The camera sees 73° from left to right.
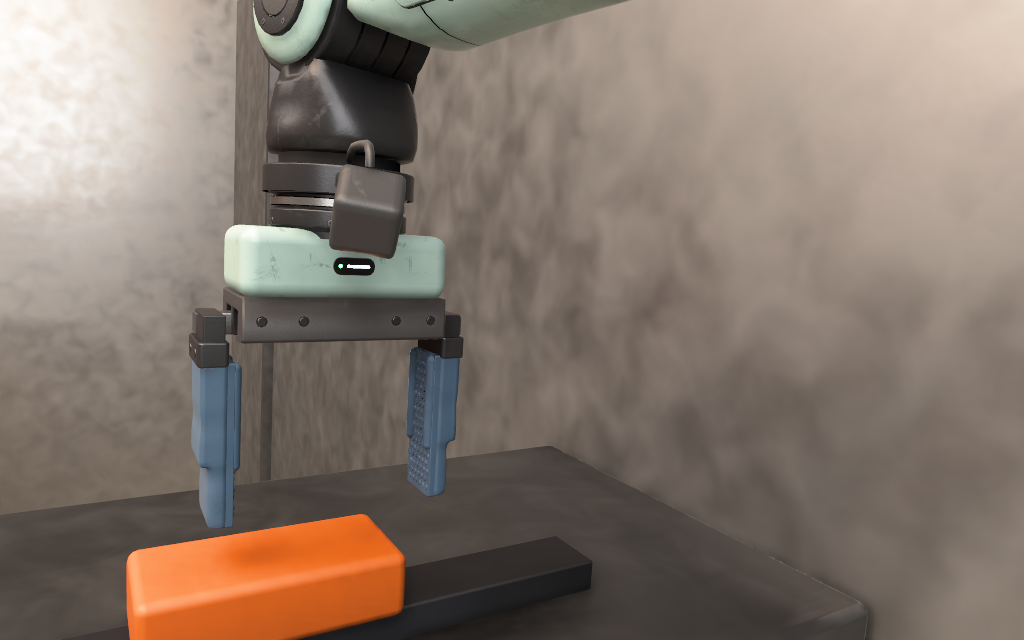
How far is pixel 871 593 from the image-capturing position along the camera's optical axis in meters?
0.428

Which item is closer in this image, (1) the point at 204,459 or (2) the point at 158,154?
(1) the point at 204,459

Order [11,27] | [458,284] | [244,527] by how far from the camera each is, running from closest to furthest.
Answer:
[244,527] → [458,284] → [11,27]

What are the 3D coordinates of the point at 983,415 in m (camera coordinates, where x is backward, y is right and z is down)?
(-0.374, 0.254, 0.052)

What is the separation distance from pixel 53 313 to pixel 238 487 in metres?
1.875

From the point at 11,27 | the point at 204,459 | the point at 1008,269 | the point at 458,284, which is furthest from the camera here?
the point at 11,27

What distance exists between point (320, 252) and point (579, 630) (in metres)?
0.244

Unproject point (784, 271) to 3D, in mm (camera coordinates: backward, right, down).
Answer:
(-479, 189, -34)

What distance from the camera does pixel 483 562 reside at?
40.9cm

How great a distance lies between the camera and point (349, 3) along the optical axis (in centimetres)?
27.8

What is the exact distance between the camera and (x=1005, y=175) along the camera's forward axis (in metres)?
0.364

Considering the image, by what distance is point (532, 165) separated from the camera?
748 mm

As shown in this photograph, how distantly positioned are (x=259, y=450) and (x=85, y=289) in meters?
0.737

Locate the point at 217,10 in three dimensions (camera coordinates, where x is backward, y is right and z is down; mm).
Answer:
(-2151, -915, -962)

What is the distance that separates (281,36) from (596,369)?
0.437m

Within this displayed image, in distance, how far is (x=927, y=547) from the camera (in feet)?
1.310

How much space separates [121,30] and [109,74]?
13.4cm

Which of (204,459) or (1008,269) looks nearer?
(204,459)

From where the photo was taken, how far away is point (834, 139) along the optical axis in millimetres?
447

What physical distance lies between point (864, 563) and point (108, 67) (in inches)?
90.51

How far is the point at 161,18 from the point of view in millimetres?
2076

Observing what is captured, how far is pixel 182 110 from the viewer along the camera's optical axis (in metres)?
2.138

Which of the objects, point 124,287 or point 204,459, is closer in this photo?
point 204,459
